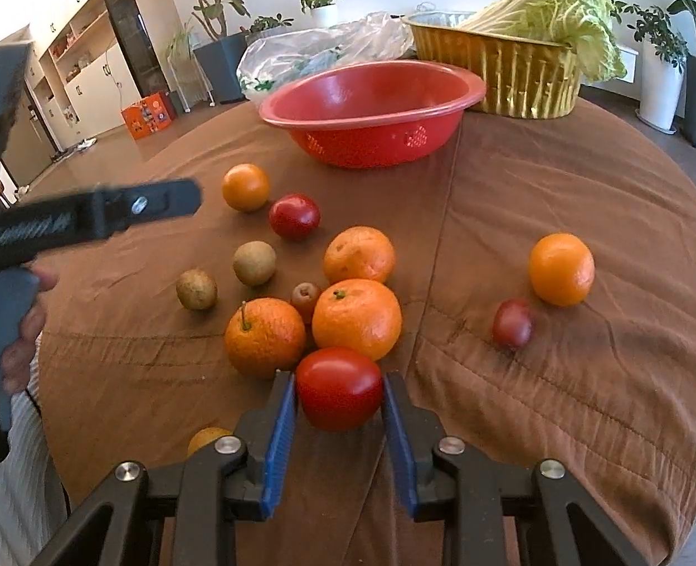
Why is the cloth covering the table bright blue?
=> The cloth is brown, not blue.
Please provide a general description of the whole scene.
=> A round table covered with a brown cloth holds scattered orange, red and brown fruits, with a basin, a plastic bag and a golden basket of leafy greens towards the back. A gripper in the foreground is positioned around a shiny red fruit. Potted plants and indoor furnishings are visible in the background.
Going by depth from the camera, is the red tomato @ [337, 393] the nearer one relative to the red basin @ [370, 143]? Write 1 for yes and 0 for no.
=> 1
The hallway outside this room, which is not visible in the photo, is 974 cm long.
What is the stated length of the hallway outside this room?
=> The hallway is stated to be 974 cm long.
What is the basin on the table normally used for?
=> It is normally used for washing or holding items such as fruit and vegetables.
